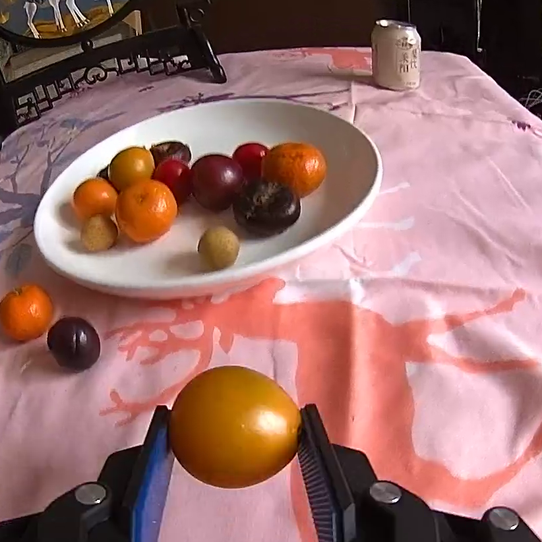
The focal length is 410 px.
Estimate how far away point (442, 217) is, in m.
0.249
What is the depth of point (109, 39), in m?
1.094
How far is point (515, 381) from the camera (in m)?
0.161
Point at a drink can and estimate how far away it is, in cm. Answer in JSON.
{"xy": [398, 54], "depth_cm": 39.6}
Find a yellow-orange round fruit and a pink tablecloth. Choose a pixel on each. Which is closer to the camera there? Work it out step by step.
Yellow-orange round fruit: pixel (235, 426), depth ≈ 10.2 cm
Pink tablecloth: pixel (476, 346), depth ≈ 18.0 cm
Comparison: 10.2 < 18.0
Answer: yellow-orange round fruit
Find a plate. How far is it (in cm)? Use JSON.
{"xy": [337, 148], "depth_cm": 29.2}
